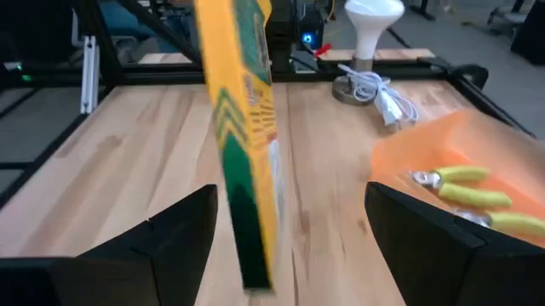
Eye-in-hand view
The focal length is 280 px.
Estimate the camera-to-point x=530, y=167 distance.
33.9 centimetres
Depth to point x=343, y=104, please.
53.0 centimetres
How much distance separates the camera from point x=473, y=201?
32.2 centimetres
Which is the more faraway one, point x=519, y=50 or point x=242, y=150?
point x=519, y=50
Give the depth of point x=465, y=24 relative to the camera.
347.2 centimetres
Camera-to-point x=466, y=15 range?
364.3 centimetres
